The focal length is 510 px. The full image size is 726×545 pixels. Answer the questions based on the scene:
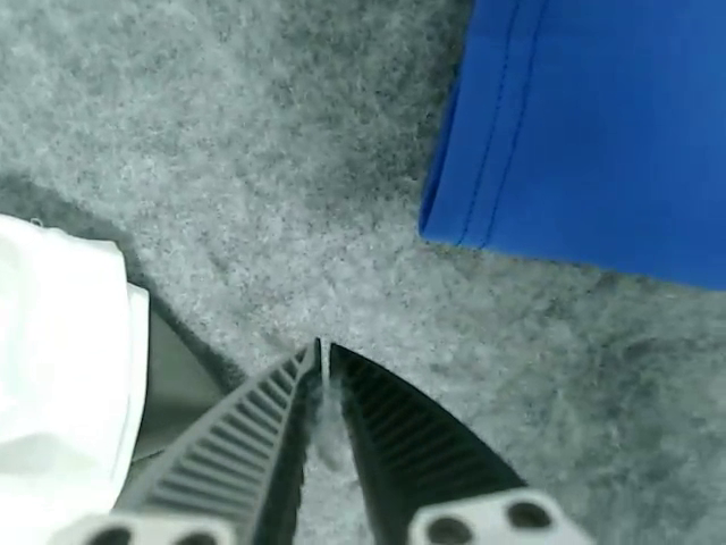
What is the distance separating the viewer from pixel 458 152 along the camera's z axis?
0.459ft

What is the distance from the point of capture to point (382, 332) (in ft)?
0.564

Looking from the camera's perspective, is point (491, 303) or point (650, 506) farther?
point (650, 506)

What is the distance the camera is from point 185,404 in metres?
0.163

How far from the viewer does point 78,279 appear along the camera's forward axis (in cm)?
14.8

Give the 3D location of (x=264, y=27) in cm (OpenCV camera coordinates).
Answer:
(-2.5, -6.5, 13.5)

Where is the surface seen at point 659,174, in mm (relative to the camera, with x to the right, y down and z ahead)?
(84, -28, 145)

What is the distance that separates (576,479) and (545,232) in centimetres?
10.8

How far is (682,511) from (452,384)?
4.61 inches

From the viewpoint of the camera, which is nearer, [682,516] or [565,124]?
[565,124]

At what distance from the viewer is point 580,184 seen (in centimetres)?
14.6

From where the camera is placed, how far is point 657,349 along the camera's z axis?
17.8 centimetres

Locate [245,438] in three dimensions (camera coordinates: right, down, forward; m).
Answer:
(-0.021, 0.030, 0.094)

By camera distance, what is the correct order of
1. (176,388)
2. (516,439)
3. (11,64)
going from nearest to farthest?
(11,64) → (176,388) → (516,439)

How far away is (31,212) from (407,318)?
11.9cm

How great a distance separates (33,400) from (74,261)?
0.043 m

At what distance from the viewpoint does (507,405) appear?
0.607ft

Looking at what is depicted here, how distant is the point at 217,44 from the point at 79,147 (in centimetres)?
4.9

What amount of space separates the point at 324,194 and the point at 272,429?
0.254ft

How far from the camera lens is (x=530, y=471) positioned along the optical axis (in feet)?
0.644

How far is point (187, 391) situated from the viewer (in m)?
0.164

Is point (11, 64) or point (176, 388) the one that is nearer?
point (11, 64)

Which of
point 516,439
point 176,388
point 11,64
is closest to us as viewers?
point 11,64
